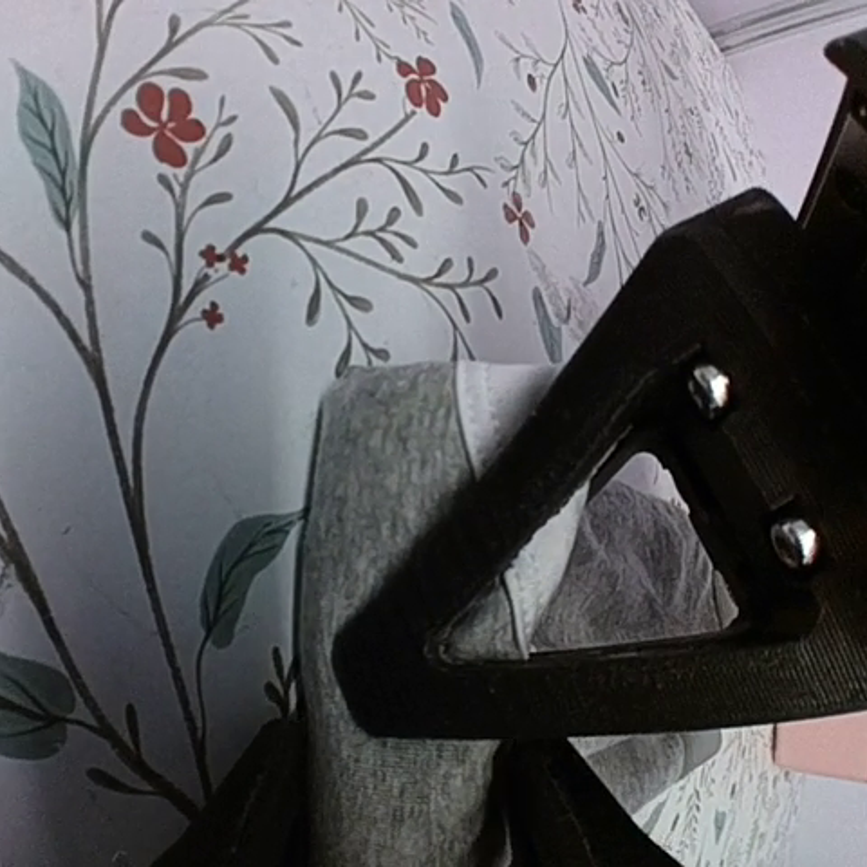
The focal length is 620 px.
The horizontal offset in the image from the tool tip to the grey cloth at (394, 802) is 2 mm to the left.
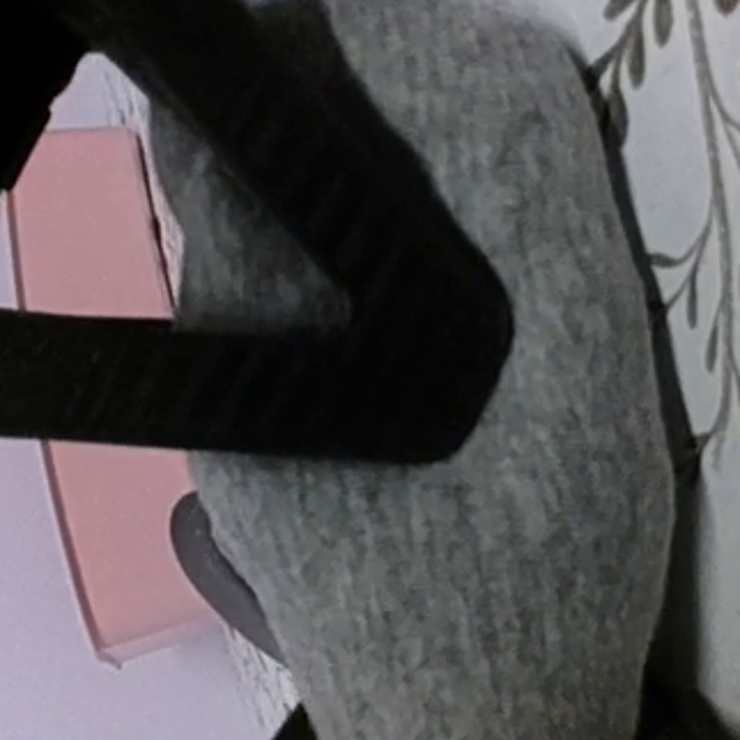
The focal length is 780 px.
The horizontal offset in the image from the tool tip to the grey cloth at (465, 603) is 2 mm to the left.
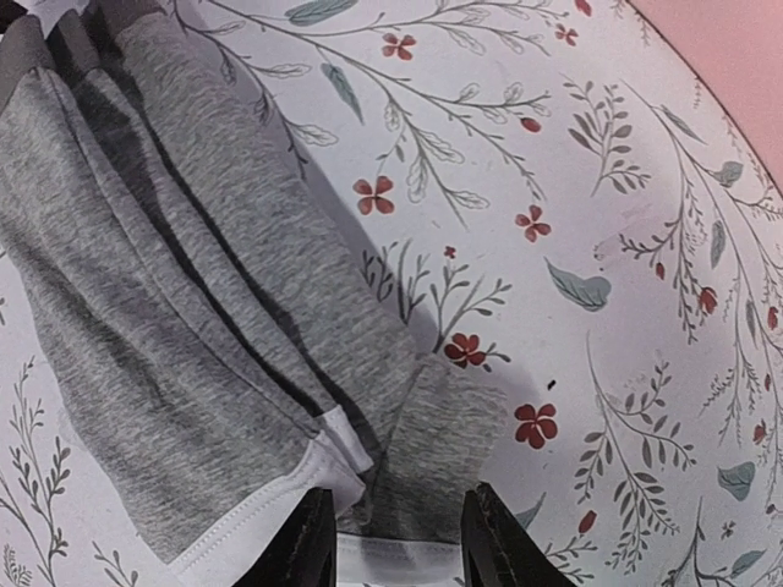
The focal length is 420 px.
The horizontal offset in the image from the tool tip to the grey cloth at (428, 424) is 8 mm to the right.
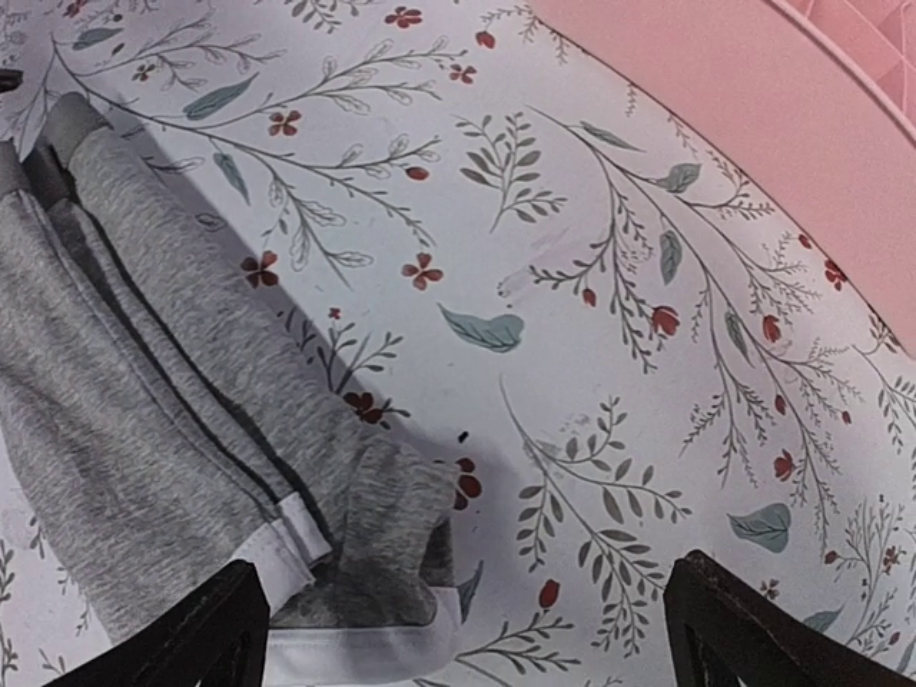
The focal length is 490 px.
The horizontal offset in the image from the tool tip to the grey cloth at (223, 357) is 69 mm to the left.
